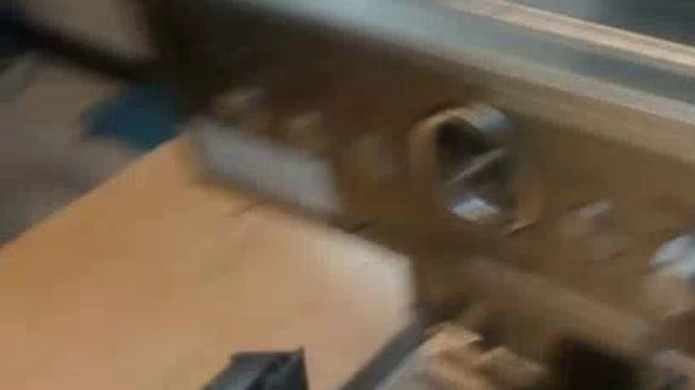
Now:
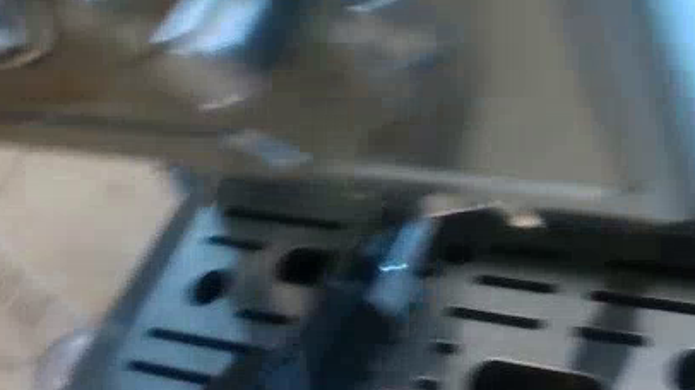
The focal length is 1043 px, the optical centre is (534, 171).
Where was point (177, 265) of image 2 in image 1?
[395, 384]
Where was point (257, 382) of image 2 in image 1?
on the gripper
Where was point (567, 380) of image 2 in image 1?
out of view
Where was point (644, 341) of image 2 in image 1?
out of view
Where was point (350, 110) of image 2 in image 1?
out of view
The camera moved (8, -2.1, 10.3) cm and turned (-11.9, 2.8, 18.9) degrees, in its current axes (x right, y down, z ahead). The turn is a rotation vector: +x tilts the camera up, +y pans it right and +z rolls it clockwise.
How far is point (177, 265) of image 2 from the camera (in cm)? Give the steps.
Same point in image 1: (395, 384)
Lens distortion: small
Without the rotation = (395, 384) rotated by (11.9, -2.8, -18.9) degrees = (388, 210)
Disparity in x = 388 - 177 = 211 px
Pixels from centre = 388 - 534 = -146 px
Depth = (focal length · move right - pixels from centre · move ahead) / disparity = (1043 · 8 - (-146) · 10.3) / 211 = (8344 - (-1503.8)) / 211 = 9847.8 / 211 = 46.7 cm
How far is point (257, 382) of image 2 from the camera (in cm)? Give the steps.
Same point in image 1: it moves with the camera, so can't triangulate
Depth ≈ 10.2 cm
